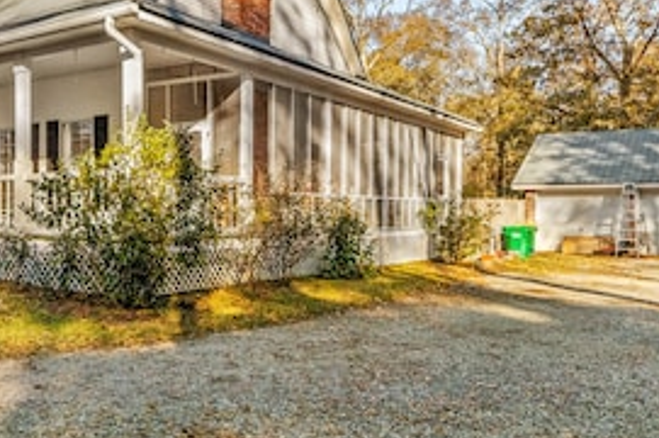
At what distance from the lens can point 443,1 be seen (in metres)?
32.8

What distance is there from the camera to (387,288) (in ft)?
38.2

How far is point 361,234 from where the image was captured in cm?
1253

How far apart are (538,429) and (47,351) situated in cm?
429

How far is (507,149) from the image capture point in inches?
1379

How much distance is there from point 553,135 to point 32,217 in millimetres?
23581

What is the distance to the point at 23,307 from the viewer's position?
804 cm

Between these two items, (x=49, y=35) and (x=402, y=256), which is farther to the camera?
(x=402, y=256)

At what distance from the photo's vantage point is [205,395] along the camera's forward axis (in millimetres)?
5260

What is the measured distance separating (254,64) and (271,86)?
1.03 m

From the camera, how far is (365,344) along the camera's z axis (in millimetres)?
7526

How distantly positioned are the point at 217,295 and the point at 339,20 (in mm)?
9096

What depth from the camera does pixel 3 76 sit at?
38.6ft

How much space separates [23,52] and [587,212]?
68.0ft

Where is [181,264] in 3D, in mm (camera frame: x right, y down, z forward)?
(-1919, 568, 8797)

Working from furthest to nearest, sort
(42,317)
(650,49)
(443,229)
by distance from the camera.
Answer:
1. (650,49)
2. (443,229)
3. (42,317)

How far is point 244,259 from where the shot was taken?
10220 millimetres

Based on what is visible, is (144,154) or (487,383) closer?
(487,383)

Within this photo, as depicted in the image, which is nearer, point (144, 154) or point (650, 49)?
point (144, 154)

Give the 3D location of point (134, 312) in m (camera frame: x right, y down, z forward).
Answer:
(-2.33, 1.10, 8.12)

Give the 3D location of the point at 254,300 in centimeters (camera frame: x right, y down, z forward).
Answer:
(-106, 108, 944)

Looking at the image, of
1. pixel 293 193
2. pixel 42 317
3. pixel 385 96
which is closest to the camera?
pixel 42 317

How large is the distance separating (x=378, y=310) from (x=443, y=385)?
3.96 metres
